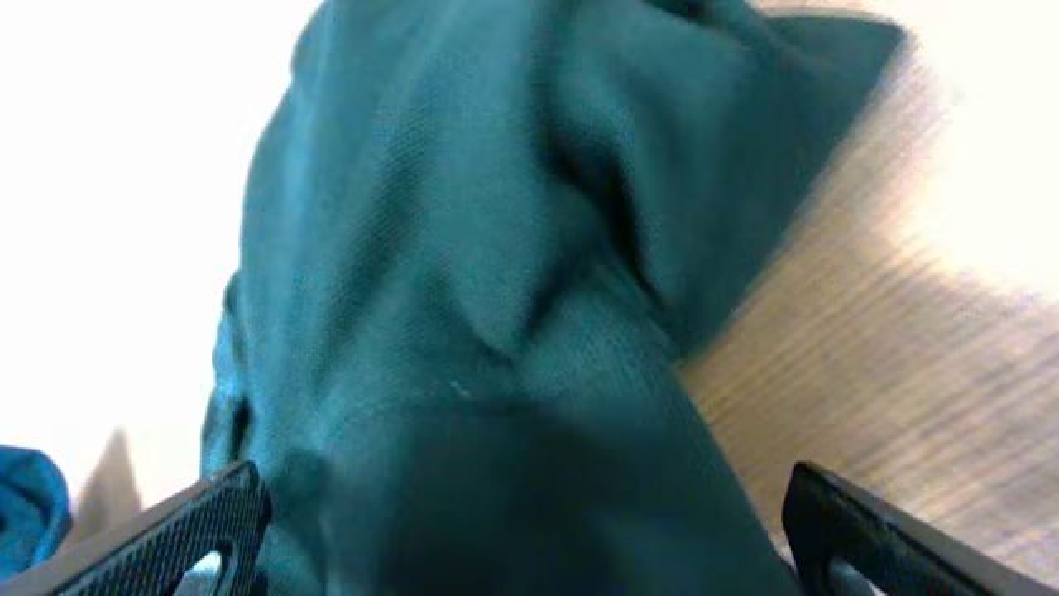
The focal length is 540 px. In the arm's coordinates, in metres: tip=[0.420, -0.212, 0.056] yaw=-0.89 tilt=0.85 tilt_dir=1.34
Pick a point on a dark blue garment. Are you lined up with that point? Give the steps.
Dark blue garment: pixel (35, 497)
Spot straight below the gripper: (525, 489)
Offset right in the image ≈ -0.355 m
Offset up in the image ≈ -0.043 m
Image right, in the arm's axes = (cos(yaw), sin(yaw)) = (cos(-0.89), sin(-0.89)) = (0.629, -0.777)
Image up, in the arm's axes = (-sin(yaw), cos(yaw)) = (0.777, 0.629)
Move = offset right × image right + offset up × image up = -0.355 × (0.629, -0.777) + (-0.043) × (0.777, 0.629) = (-0.257, 0.249) m
New position = tip + move = (0.420, -0.212) + (-0.257, 0.249) = (0.163, 0.037) m
Length of the move = √((-0.257)² + 0.249²) = 0.358 m
Lined up (within 0.02 m)? 0.358 ≥ 0.02, so no
